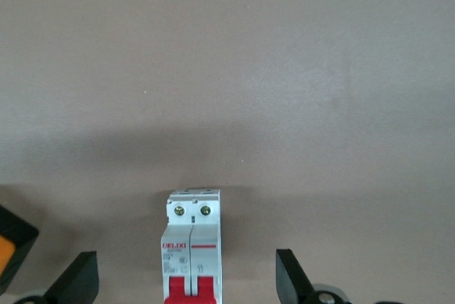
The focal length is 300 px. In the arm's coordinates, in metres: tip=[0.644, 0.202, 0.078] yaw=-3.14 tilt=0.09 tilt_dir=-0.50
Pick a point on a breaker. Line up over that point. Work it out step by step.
Breaker: at (191, 250)
Going straight down, the gripper lands at: (191, 239)
Offset right in the picture ≈ 0.001 m
Offset up in the picture ≈ -0.006 m
Picture right, in the arm's axes = (cos(yaw), sin(yaw)) = (cos(-3.14), sin(-3.14)) = (-1.000, -0.002)
Picture up, in the arm's axes = (-sin(yaw), cos(yaw)) = (0.002, -1.000)
Move = offset right × picture right + offset up × picture up = 0.001 × (-1.000, -0.002) + (-0.006) × (0.002, -1.000) = (-0.001, 0.006) m
Goal = tip + move = (0.644, 0.202) + (-0.001, 0.006) = (0.643, 0.208) m
Length of the move = √((-0.001)² + 0.006²) = 0.006 m
Lined up before moving (within 0.02 m)? 0.006 < 0.02, so yes
